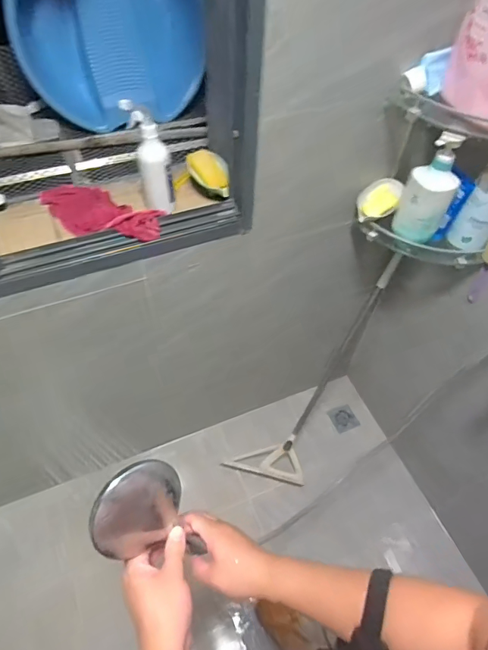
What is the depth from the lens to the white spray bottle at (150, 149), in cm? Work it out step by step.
Edges: (133, 102), (164, 214)
True size parallel to the image plane ≈ 23.8 cm
Size in pixels = sqrt((164 - 133)^2 + (214 - 102)^2) = 116 px
Focal length ≈ 430 px
Distance = focal length * true size / size in pixels = 430 * 23.8 / 116 = 88.2 cm
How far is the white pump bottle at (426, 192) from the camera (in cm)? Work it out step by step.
Edges: (453, 140), (407, 241)
True size parallel to the image plane ≈ 22.3 cm
Size in pixels = sqrt((453 - 407)^2 + (241 - 140)^2) = 111 px
Distance = focal length * true size / size in pixels = 430 * 22.3 / 111 = 86.4 cm
